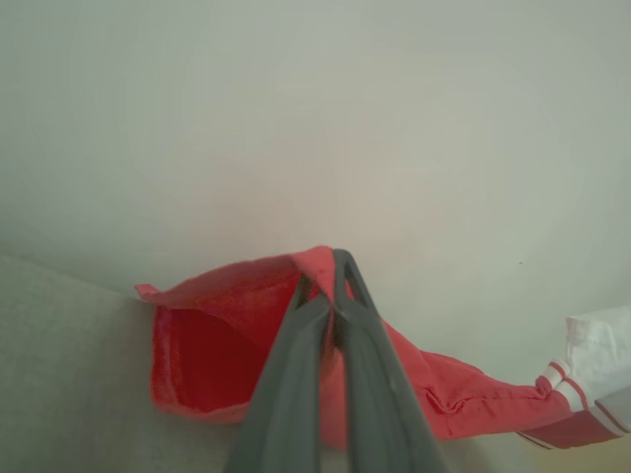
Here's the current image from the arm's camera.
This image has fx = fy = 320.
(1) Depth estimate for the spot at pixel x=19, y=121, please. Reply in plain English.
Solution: Depth: 25.0 centimetres.
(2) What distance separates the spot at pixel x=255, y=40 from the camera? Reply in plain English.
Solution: It's 26.6 centimetres away.
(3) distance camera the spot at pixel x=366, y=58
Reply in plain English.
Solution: Estimated at 29.7 centimetres.
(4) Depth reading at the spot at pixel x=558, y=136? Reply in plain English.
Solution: The spot at pixel x=558, y=136 sits about 42.0 centimetres away.
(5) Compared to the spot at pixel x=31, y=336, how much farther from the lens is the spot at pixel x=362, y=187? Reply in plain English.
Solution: About 24.8 centimetres further away.
